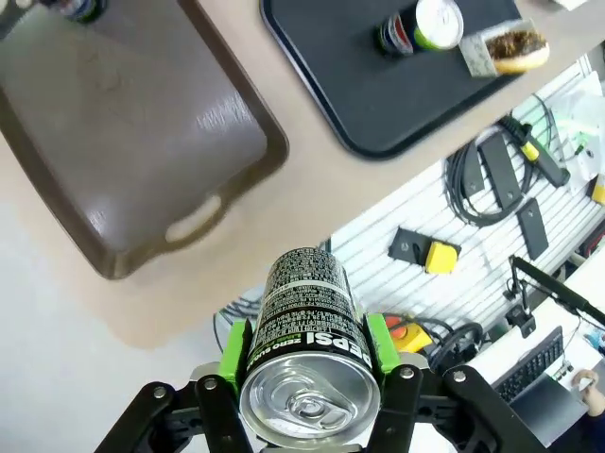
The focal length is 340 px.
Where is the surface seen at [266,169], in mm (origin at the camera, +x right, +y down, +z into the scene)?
(-40, -69, 378)

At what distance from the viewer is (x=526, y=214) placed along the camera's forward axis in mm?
647

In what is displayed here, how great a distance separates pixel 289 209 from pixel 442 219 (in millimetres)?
355

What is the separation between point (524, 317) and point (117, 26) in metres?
0.957

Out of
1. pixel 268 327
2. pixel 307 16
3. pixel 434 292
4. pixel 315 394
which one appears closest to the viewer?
pixel 315 394

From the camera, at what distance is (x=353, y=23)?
0.347m

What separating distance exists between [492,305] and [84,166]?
861 mm

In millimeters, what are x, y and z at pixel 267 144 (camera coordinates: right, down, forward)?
(-39, -98, 381)

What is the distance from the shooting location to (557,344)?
72.7 centimetres

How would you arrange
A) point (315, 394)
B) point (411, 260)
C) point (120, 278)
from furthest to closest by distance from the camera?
point (411, 260), point (120, 278), point (315, 394)

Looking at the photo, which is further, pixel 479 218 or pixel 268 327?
pixel 479 218

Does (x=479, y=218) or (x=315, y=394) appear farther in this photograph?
(x=479, y=218)

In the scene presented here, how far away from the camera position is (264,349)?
0.131 meters

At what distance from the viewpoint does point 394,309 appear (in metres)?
0.675

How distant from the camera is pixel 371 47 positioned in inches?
14.17

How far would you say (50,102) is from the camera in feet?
1.036

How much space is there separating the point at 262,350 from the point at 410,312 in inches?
24.46

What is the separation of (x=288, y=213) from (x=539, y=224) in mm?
616

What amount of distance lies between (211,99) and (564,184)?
720 millimetres

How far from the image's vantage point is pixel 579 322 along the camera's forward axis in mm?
728

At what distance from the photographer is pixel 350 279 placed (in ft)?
2.083

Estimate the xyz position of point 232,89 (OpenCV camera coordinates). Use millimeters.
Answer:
(-78, -158, 354)

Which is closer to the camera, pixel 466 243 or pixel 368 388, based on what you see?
pixel 368 388
